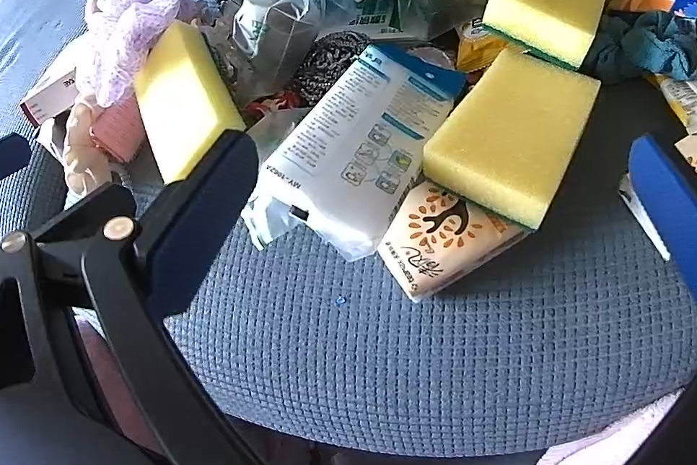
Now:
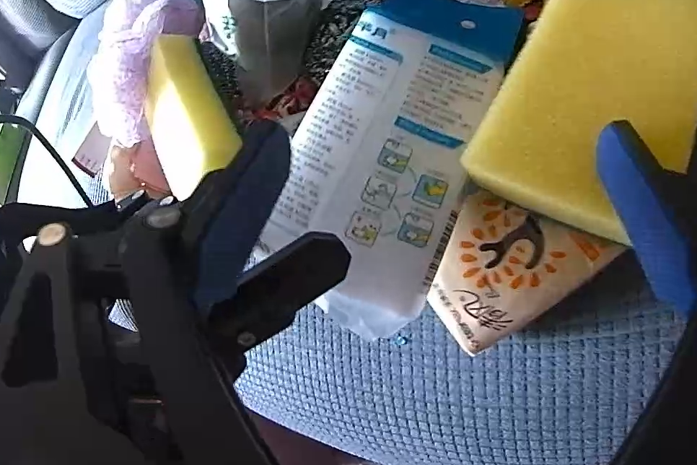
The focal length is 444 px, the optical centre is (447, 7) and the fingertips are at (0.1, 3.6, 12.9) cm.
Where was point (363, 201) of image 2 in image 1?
[355, 157]
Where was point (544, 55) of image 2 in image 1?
[481, 99]
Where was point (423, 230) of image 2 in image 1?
[393, 183]
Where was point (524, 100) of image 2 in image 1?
[468, 120]
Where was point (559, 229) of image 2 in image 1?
[479, 210]
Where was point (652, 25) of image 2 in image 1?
[552, 95]
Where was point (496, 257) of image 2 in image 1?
[433, 226]
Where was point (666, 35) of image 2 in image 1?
[560, 102]
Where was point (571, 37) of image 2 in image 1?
[500, 92]
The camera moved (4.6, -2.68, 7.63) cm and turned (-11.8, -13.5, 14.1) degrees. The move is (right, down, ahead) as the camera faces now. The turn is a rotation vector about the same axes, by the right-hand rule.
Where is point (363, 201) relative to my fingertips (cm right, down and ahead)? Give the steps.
Same point in image 1: (355, 157)
Lens distortion: significant, but it mostly cancels in the depth
Corrected for the turn = (355, 157) rotated by (11.8, 13.5, -14.1) degrees = (488, 64)
Parallax in y = 64 - 201 = -137 px
Pixels from centre = 64 - 7 = 57 px
Depth = (focal length * move down - pixels from centre * move ahead) / parallax = (444 * (-2.68) - 57 * 7.63) / (-137) = (-1189.92 - 434.91) / (-137) = -1624.83 / (-137) = 11.9 cm
Right of the camera ≈ -2.4 cm
Down from the camera ≈ 5.6 cm
Offset = (right, down, depth) - fingertips = (-2.4, 5.6, 11.9) - (0.1, 3.6, 12.9) = (-2.5, 2.0, -1.0) cm
Would closing now pinch that exact spot? maybe
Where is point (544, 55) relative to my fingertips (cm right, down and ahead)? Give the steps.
Same point in image 1: (481, 99)
Lens distortion: small
Corrected for the turn = (481, 99) rotated by (11.8, 13.5, -14.1) degrees = (599, -15)
Parallax in y = -15 - 55 = -70 px
Pixels from centre = -15 - 7 = -22 px
Depth = (focal length * move down - pixels from centre * move ahead) / parallax = (444 * (-2.68) - (-22) * 7.63) / (-70) = (-1189.92 - (-167.86)) / (-70) = -1022.06 / (-70) = 14.6 cm
Right of the camera = (x - centre x) * depth / focal length = (544 - 447) * 14.6 / 444 = 3.2 cm
Down from the camera = (y - centre y) * depth / focal length = (55 - 7) * 14.6 / 444 = 1.6 cm
Offset = (right, down, depth) - fingertips = (3.2, 1.6, 14.6) - (0.1, 3.6, 12.9) = (3.1, -2.0, 1.7) cm
Would closing now pinch that exact spot? no
